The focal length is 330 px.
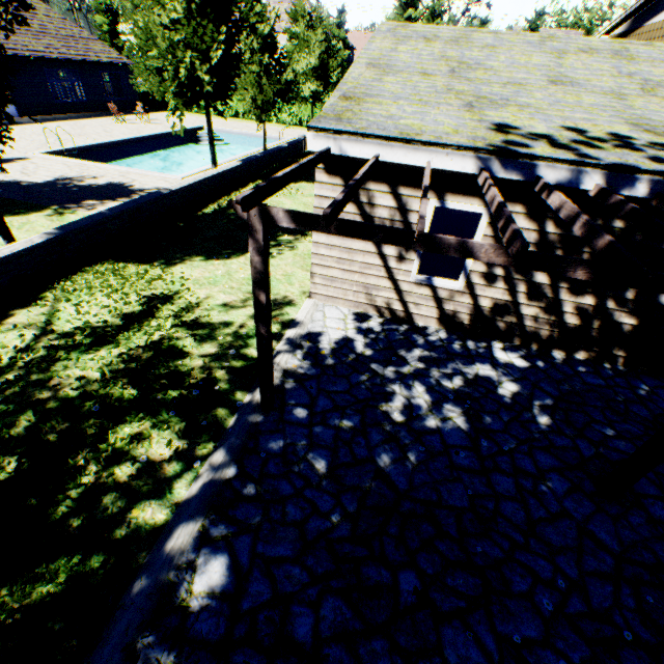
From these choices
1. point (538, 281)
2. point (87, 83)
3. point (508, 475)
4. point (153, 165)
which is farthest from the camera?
point (87, 83)

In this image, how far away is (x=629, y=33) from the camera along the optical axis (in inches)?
618

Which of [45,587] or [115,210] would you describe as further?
[115,210]

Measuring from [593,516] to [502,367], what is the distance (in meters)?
2.68

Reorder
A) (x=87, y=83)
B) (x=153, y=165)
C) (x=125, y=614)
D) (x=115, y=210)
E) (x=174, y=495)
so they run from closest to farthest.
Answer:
(x=125, y=614), (x=174, y=495), (x=115, y=210), (x=153, y=165), (x=87, y=83)

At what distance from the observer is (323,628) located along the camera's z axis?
10.2 feet

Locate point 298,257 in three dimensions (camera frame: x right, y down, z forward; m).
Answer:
(-0.95, -2.08, 9.33)

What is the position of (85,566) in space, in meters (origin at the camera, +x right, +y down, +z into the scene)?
(-2.47, 2.36, 3.33)

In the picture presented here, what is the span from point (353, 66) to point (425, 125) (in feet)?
17.5

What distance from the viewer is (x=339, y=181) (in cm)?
596

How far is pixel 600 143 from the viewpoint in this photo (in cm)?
516

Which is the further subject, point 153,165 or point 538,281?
point 153,165

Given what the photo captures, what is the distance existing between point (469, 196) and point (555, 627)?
18.6 feet

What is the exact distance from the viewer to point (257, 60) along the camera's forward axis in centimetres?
1577

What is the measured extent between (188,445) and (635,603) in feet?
17.7

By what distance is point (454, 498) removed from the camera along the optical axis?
4219 millimetres

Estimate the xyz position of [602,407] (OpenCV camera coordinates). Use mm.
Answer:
(4646, 1293, 5707)

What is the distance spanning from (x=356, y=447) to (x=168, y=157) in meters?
27.0

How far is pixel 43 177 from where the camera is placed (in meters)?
13.1

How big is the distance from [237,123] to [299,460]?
3363 centimetres

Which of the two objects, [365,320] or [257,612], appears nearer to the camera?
[257,612]

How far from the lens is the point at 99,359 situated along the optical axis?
5.62 metres

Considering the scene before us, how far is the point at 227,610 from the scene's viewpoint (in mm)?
3168
